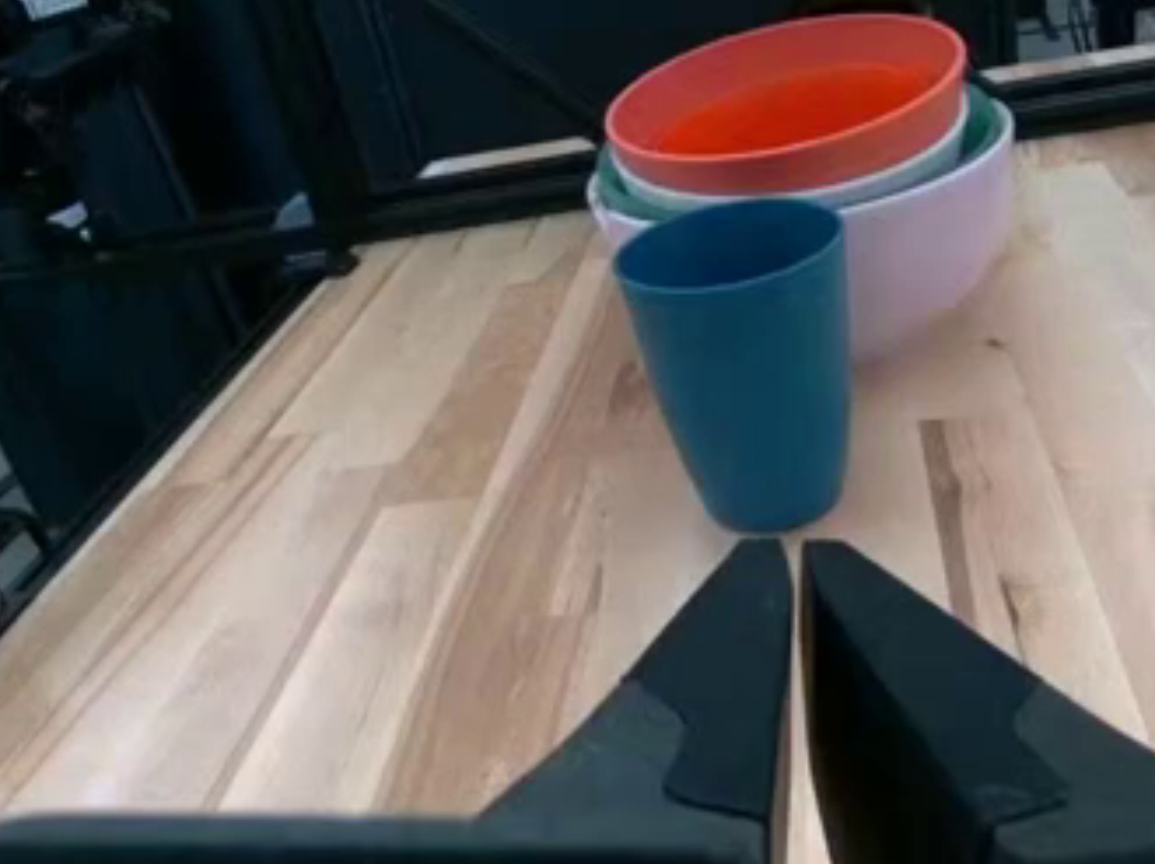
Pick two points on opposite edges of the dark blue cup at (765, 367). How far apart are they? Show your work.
Physical size ≈ 6.8 cm
Edge pixels: (647, 373), (850, 363)
Apparent size = √((850 − 647)² + (373 − 363)²) = 203 px
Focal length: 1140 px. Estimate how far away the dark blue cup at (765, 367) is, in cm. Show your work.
Distance from the camera = focal length × physical size ÷ apparent size = 1140 × 6.8 ÷ 203 = 38.2 cm
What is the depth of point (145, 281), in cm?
83.0
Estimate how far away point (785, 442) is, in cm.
38.2
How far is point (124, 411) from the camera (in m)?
2.096
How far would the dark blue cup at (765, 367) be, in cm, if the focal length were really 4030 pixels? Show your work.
Distance from the camera = focal length × physical size ÷ apparent size = 4030 × 6.8 ÷ 203 = 135.0 cm
